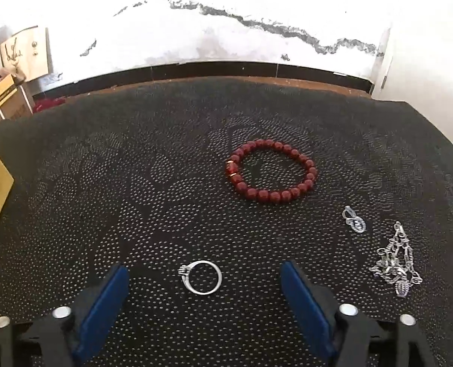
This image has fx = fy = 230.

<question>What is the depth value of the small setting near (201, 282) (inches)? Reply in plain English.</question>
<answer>Somewhere near 4.4 in.</answer>
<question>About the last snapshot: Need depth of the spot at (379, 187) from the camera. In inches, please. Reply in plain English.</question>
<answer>Approximately 6.6 in.</answer>
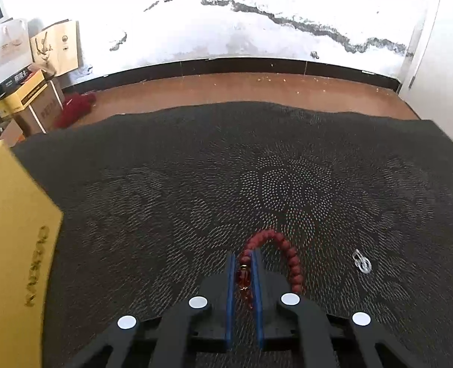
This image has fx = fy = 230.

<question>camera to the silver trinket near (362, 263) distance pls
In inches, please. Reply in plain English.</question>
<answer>It's 6.2 in away.</answer>
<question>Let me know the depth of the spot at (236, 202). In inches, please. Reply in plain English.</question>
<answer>It's about 7.8 in away.</answer>
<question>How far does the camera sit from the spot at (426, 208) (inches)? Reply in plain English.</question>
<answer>That's 7.3 in.</answer>
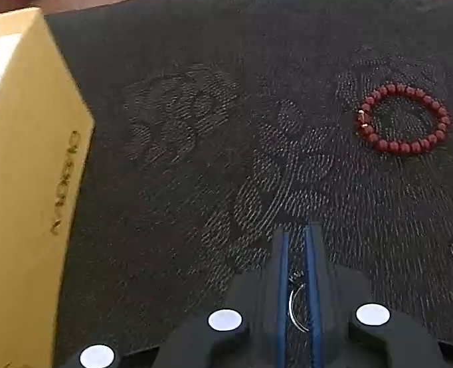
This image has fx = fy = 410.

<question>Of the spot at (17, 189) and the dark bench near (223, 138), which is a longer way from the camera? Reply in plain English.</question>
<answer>It's the dark bench near (223, 138).</answer>
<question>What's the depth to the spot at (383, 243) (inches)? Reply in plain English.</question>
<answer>Its depth is about 8.9 in.</answer>
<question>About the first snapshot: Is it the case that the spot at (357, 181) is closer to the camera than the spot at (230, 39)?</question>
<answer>Yes.</answer>
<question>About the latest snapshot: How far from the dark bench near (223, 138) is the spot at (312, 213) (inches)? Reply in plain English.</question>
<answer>That's roughly 3.2 in.</answer>
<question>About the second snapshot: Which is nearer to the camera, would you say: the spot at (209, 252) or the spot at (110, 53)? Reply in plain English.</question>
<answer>The spot at (209, 252) is nearer.</answer>
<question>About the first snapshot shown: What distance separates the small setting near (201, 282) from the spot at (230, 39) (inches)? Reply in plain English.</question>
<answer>Around 55.5 in, point to point.</answer>
